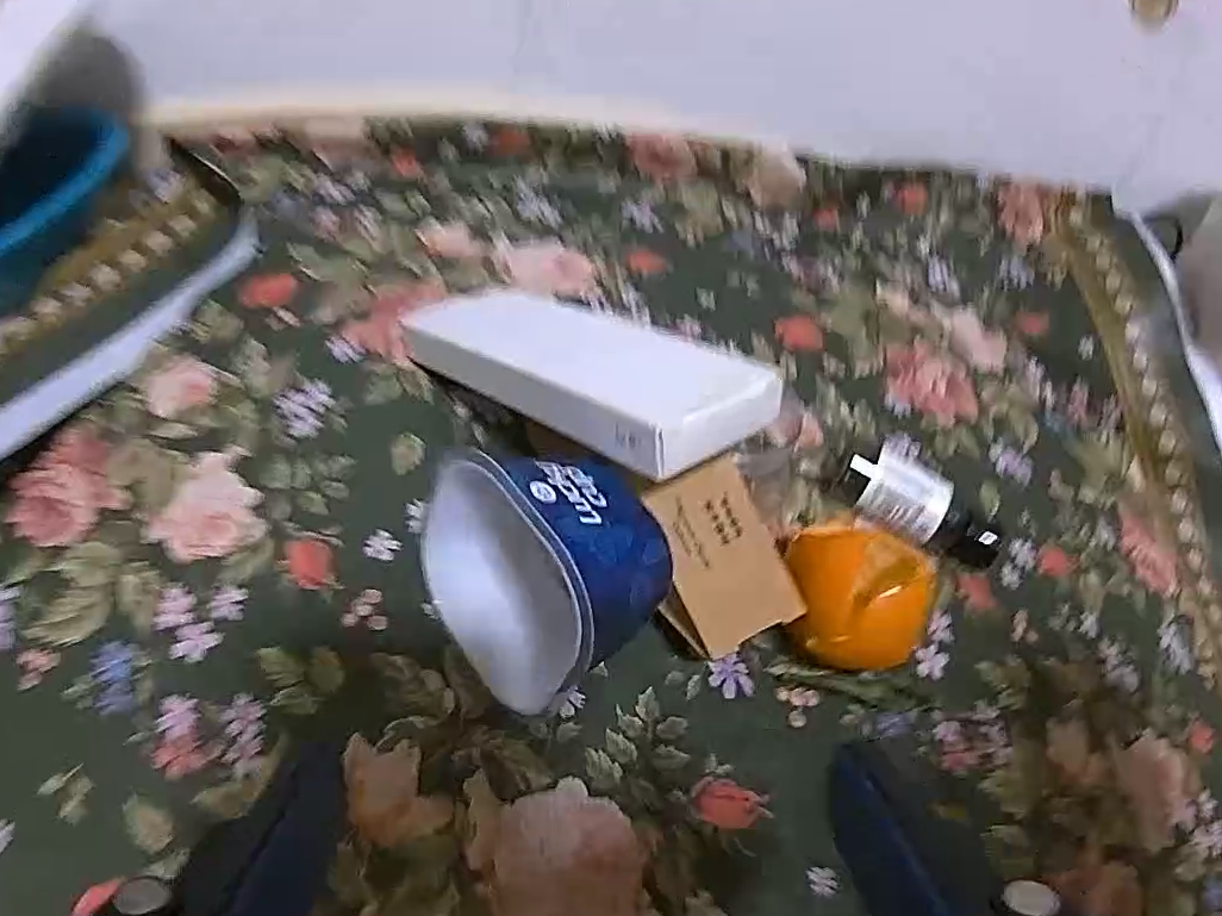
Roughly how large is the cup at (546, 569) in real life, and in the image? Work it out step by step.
Real size ≈ 6.6 cm
Edge pixels: (458, 449), (609, 654)
Apparent size = √((609 - 458)² + (654 - 449)²) = 255 px
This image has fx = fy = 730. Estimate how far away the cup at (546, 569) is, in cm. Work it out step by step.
Distance from the camera = focal length × real size / apparent size = 730 × 6.6 / 255 = 18.9 cm
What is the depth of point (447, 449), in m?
0.26
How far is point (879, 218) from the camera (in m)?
0.40
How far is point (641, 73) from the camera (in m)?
0.34
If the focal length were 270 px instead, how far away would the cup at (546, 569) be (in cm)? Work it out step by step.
Distance from the camera = focal length × real size / apparent size = 270 × 6.6 / 255 = 7.0 cm
